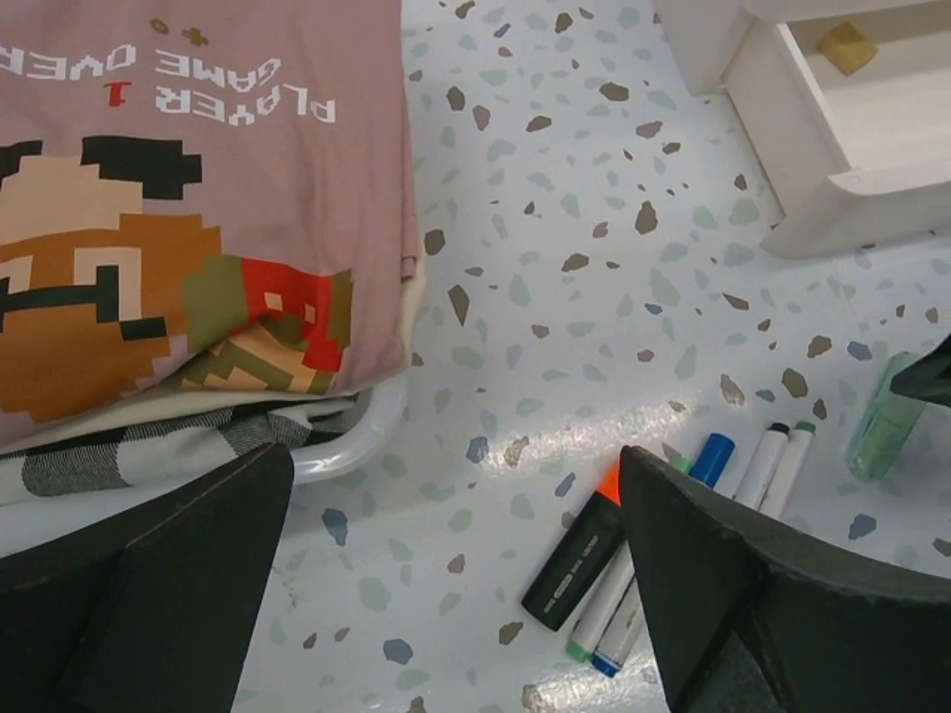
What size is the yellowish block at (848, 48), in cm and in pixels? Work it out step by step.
True size ≈ 3.3 cm
Opposite edges: (830, 31), (864, 64)
Size in the image = √((864 - 830)² + (64 - 31)²) = 47 px
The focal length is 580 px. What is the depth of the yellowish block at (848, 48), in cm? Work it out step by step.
Distance = focal length · true size / size in the image = 580 · 3.3 / 47 = 40.7 cm
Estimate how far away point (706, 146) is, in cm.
39.9
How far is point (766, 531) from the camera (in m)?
0.090
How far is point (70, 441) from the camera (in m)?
0.214
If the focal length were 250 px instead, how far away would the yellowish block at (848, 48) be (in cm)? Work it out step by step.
Distance = focal length · true size / size in the image = 250 · 3.3 / 47 = 17.6 cm
